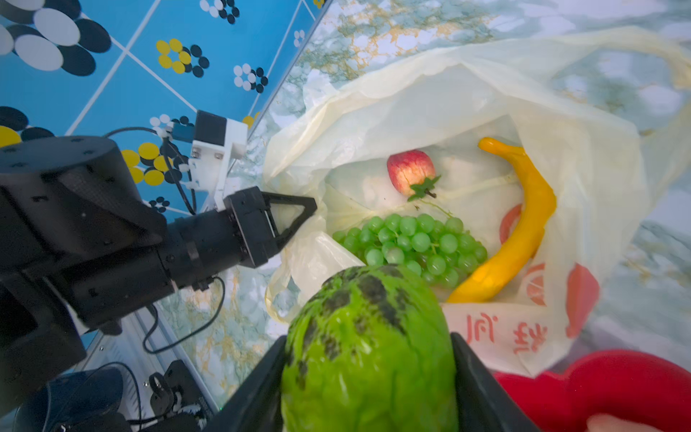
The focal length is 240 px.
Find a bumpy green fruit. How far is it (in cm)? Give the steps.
Position in the image: (366, 318)
Opposite edges: (285, 348), (452, 348)
Size in pixels = 452 - 285 = 167 px
Real size ≈ 5.1 cm
Distance = focal length · real size / size in pixels = 240 · 5.1 / 167 = 7.3 cm
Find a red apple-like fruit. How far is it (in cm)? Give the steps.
Position in the image: (411, 170)
Opposite edges: (391, 180), (431, 161)
Size in pixels = √((431 - 391)² + (180 - 161)²) = 44 px
Real size ≈ 5.0 cm
Distance = focal length · real size / size in pixels = 240 · 5.0 / 44 = 27.3 cm
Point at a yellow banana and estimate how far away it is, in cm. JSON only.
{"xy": [524, 224], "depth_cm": 23.2}
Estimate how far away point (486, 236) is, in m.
0.265
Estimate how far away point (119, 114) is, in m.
0.375
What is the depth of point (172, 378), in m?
0.359
